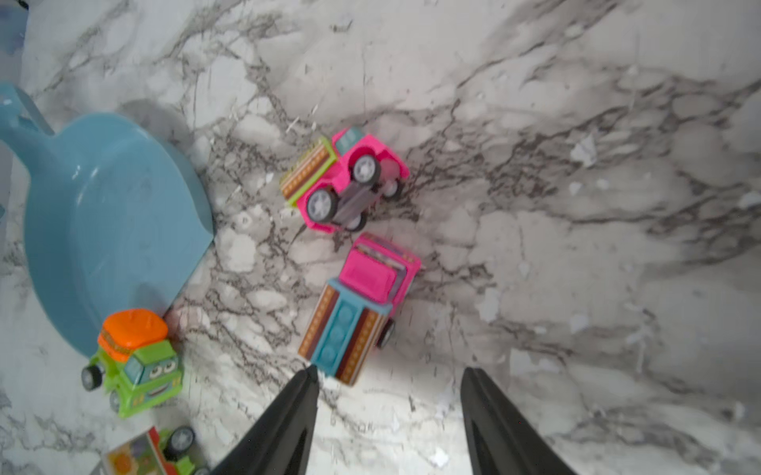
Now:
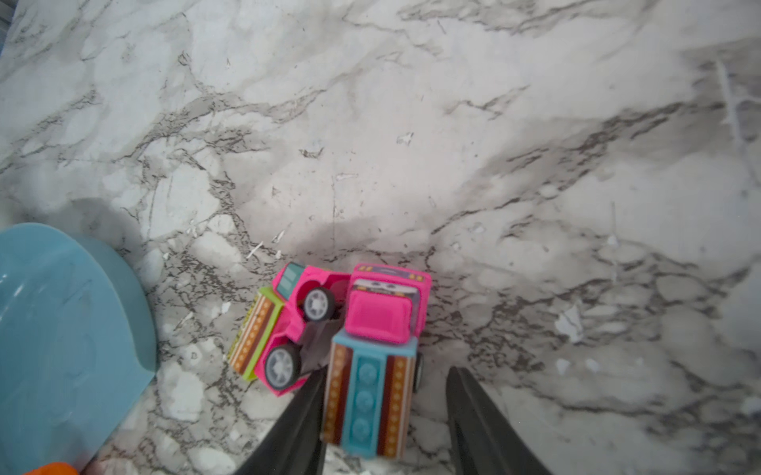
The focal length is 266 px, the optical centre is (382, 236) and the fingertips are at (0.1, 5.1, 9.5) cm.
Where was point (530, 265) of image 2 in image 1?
[551, 104]
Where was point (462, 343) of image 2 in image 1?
[483, 180]
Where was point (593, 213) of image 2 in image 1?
[617, 46]
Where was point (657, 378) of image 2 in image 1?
[662, 187]
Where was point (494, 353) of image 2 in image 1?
[512, 185]
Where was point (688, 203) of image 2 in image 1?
[714, 23]
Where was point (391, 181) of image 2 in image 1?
[418, 43]
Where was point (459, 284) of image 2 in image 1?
[482, 129]
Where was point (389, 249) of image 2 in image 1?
[417, 107]
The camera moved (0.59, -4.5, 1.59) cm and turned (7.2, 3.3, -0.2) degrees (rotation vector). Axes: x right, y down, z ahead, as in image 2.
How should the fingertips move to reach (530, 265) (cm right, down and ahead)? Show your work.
In image 1: (551, 104)
Lens distortion: small, but non-square pixels can throw off triangulation
Depth ~ 9.8 cm
Right of the camera = (x - centre x) * depth / focal length = (530 - 382) * 9.8 / 266 = 5.5 cm
Down from the camera = (y - centre y) * depth / focal length = (265 - 236) * 9.8 / 266 = 1.1 cm
Offset = (right, down, depth) - fingertips = (5.5, 1.1, 9.8) - (0.1, 5.1, 9.5) = (5.4, -4.0, 0.3) cm
Is that point where the fingertips would close? no
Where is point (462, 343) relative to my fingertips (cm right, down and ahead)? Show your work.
In image 1: (483, 180)
Lens distortion: small, but non-square pixels can throw off triangulation
Depth ~ 10.0 cm
Right of the camera ~ 3.0 cm
Down from the camera ~ 3.8 cm
Offset = (right, down, depth) - fingertips = (3.0, 3.8, 10.0) - (0.1, 5.1, 9.5) = (2.9, -1.3, 0.5) cm
Is that point where the fingertips would close? maybe
